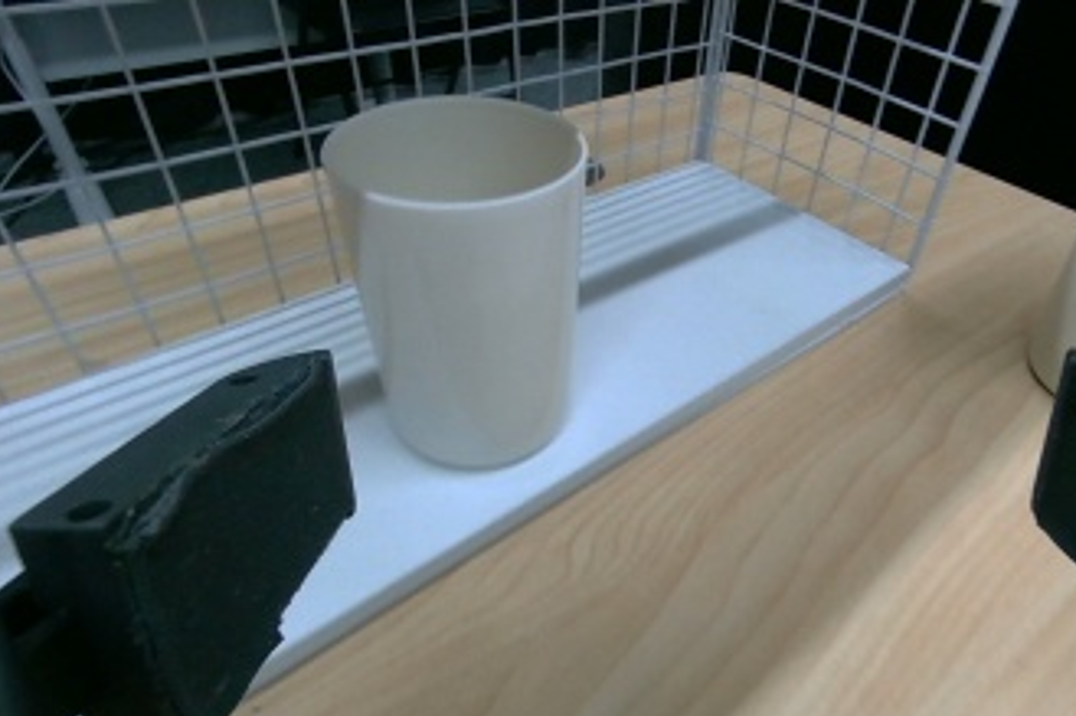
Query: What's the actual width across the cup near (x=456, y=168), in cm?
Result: ~6.2 centimeters
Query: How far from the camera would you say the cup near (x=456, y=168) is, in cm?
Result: ~23.4 centimeters
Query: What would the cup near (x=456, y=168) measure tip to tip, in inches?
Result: ~4.7 inches
